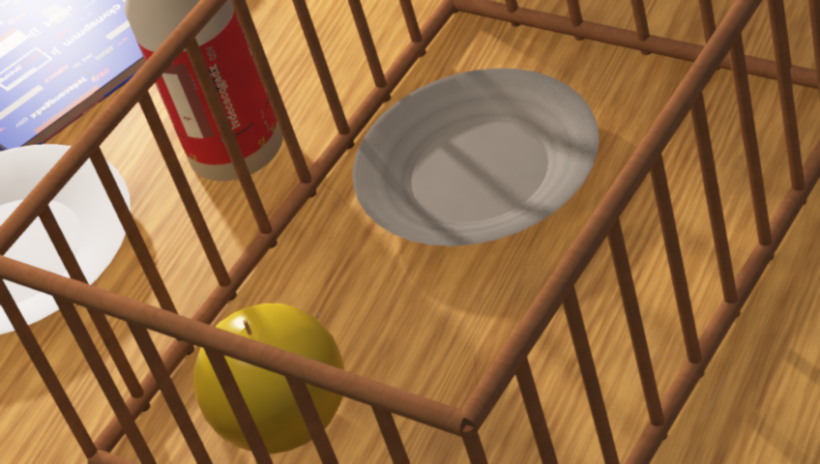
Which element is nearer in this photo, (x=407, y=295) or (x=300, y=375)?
(x=300, y=375)

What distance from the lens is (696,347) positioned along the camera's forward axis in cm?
108.0

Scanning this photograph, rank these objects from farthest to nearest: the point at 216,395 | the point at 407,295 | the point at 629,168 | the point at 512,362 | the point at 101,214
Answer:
the point at 101,214
the point at 407,295
the point at 216,395
the point at 629,168
the point at 512,362

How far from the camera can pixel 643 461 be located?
41.48 inches

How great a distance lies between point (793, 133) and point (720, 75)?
14.1 centimetres

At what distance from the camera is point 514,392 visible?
112.0cm

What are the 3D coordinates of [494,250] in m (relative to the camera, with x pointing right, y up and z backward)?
(0.051, -0.011, -1.200)

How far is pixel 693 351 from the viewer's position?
42.57 inches

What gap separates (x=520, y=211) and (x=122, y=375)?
0.257 m

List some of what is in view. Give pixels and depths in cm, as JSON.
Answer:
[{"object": "plate", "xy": [475, 157], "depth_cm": 125.4}]

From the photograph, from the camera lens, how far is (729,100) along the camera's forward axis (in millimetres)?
1243

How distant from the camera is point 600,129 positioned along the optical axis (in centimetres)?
125.1

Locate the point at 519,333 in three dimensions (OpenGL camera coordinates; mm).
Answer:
(50, -46, -906)

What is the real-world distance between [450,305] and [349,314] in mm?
61

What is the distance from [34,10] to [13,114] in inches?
4.44

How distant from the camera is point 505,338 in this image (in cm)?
115.0

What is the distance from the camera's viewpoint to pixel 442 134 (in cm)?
127.4

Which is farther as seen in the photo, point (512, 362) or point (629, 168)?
point (629, 168)
